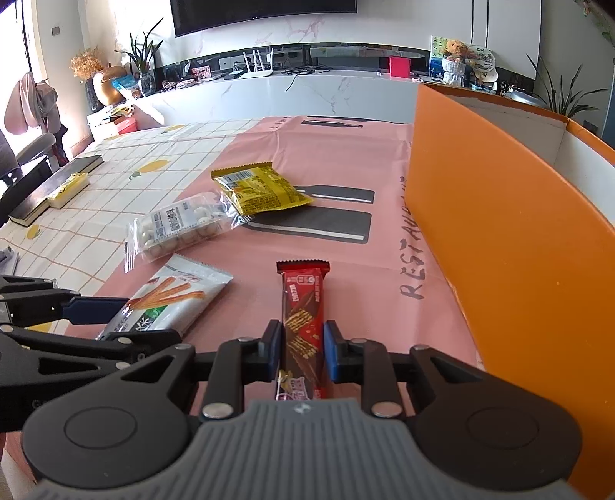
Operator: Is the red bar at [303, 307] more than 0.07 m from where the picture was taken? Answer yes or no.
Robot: Yes.
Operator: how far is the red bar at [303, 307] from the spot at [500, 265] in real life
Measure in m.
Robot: They're about 0.110 m apart.
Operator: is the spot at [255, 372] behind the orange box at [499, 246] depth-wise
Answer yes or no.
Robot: No.
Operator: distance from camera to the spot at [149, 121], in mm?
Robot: The camera is 1782 mm from the spot at [149, 121].
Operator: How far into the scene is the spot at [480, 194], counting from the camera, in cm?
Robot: The spot at [480, 194] sits about 14.1 cm away.
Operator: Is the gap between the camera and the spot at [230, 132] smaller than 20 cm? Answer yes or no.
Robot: No.
